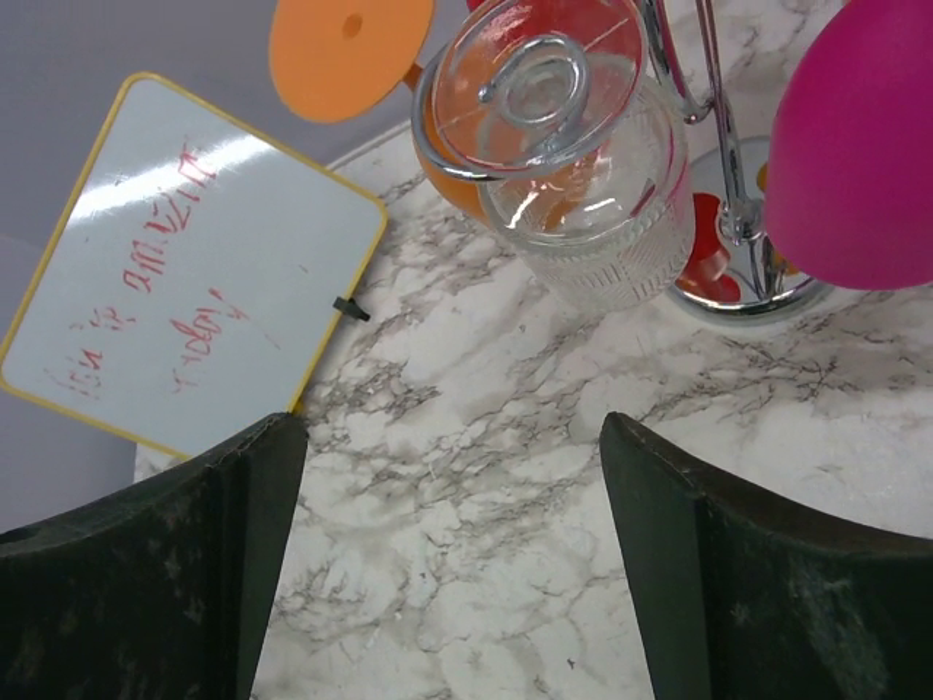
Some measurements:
Along the approach vector, what's the offset from the TCP to the marble? Use a full sentence.
=> Only counting the approach direction, the marble is forward of the fingertip plane by 10.1 centimetres.
